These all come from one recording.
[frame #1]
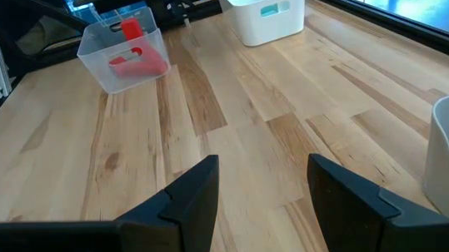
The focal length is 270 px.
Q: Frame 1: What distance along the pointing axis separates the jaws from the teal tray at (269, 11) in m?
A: Along where the gripper points, the separation between its tips and the teal tray at (269, 11) is 0.425 m.
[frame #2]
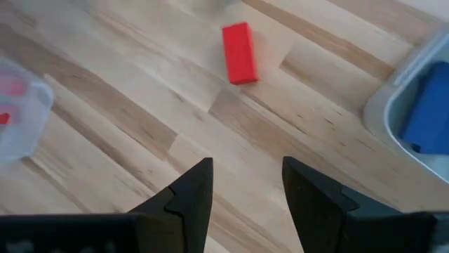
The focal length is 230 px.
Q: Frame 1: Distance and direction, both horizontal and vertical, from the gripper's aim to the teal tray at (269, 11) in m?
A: Lining the jaws up with the teal tray at (269, 11) requires a translation of 0.039 m to the right and 0.068 m up.
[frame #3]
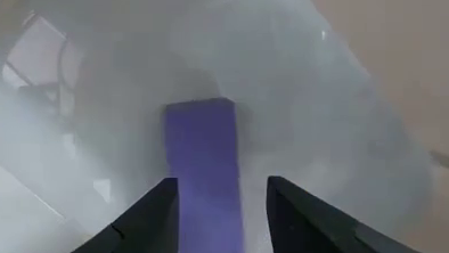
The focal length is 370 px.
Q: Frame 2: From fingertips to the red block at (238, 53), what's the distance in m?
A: The gap between the jaw tips and the red block at (238, 53) is about 0.166 m.
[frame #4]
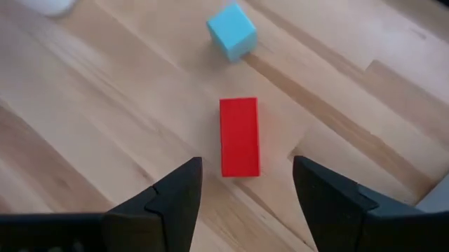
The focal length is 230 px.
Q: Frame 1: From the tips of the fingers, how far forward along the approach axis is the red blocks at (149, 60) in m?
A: Counting only the direction the gripper points, the red blocks at (149, 60) is ahead of the jaw tips by 0.379 m.
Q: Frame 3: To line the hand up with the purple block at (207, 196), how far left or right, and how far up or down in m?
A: To center the purple block at (207, 196) on the tool axis, the gripper moves 0.005 m to the left and 0.015 m down.
